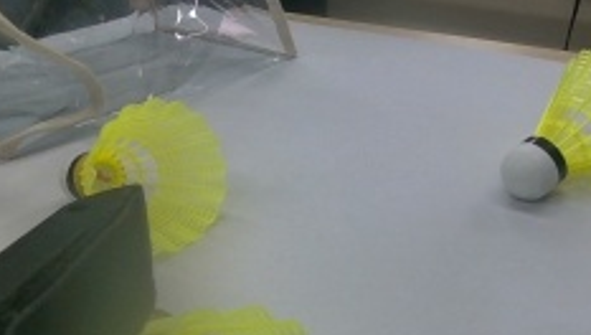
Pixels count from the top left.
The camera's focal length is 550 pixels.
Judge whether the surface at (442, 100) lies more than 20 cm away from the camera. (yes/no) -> Yes.
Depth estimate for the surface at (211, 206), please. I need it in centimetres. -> It's roughly 24.8 cm from the lens.
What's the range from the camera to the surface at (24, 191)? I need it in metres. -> Approximately 0.309 m.
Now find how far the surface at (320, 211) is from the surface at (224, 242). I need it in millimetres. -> About 47 mm apart.
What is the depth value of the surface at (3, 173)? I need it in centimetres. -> 33.0 cm.
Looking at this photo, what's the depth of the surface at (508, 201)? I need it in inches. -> 9.9 in.
